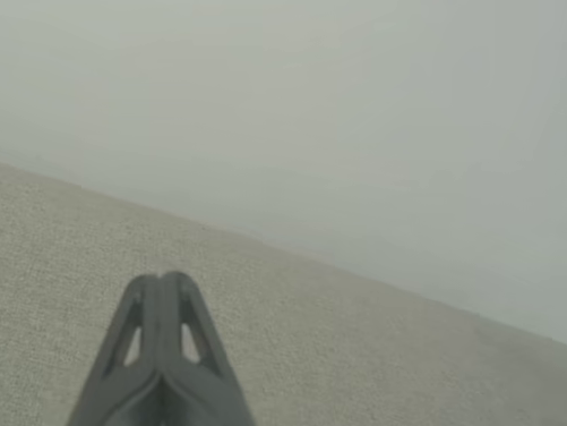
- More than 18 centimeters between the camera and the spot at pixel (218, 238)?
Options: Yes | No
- Yes
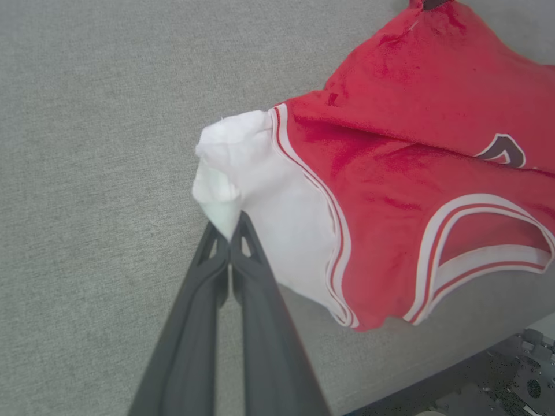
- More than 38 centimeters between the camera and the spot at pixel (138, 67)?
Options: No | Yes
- No
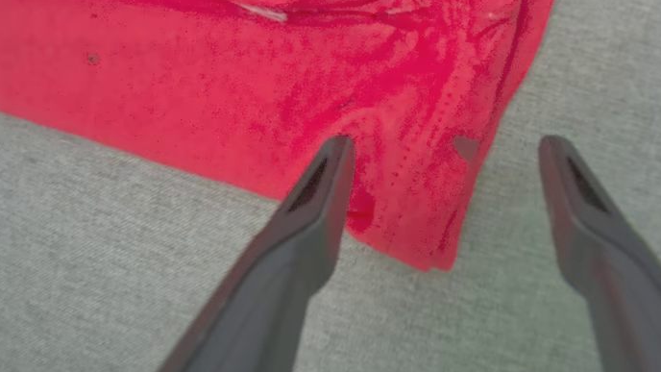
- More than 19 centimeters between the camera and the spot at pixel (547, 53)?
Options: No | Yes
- No
